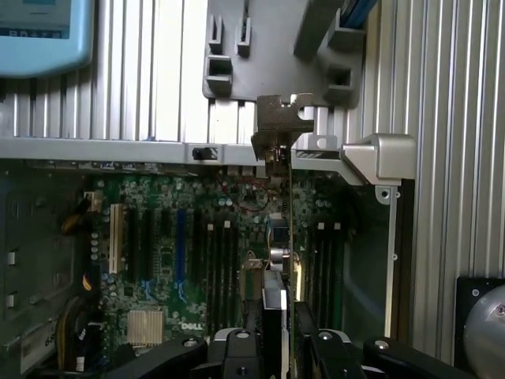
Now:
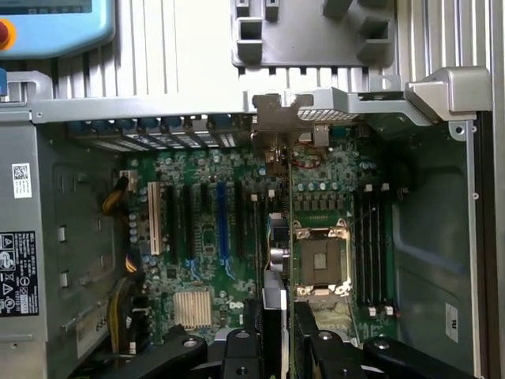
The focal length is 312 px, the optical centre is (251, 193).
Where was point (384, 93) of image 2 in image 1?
[322, 152]
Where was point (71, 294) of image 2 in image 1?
[17, 315]
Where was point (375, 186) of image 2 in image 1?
[329, 224]
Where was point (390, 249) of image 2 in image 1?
[339, 285]
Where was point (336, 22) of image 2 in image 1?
[306, 62]
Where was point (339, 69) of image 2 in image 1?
[306, 107]
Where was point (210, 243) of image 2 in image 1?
[167, 265]
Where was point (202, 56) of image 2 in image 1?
[175, 85]
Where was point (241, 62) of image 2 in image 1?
[212, 94]
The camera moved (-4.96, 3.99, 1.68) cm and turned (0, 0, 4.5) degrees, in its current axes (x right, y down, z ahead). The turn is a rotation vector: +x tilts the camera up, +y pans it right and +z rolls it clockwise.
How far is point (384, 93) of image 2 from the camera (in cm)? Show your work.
In image 1: (322, 152)
Lens distortion: small
With the camera's turn undone = (322, 152) rotated by (0, 0, -4.5) degrees = (319, 147)
Disparity in x = 319 - 384 = -65 px
Pixels from centre = 319 - 251 = 68 px
Depth = (focal length · move right - pixels from centre · move ahead) / disparity = (312 · (-4.96) - 68 · 1.68) / (-65) = (-1547.52 - 114.24) / (-65) = -1661.76 / (-65) = 25.6 cm
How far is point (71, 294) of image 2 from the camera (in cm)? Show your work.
In image 1: (17, 315)
Lens distortion: small
With the camera's turn undone = (17, 315) rotated by (0, 0, -4.5) degrees = (27, 333)
Disparity in x = 27 - 71 = -44 px
Pixels from centre = 27 - 251 = -224 px
Depth = (focal length · move right - pixels from centre · move ahead) / disparity = (312 · (-4.96) - (-224) · 1.68) / (-44) = (-1547.52 - (-376.32)) / (-44) = -1171.2 / (-44) = 26.6 cm
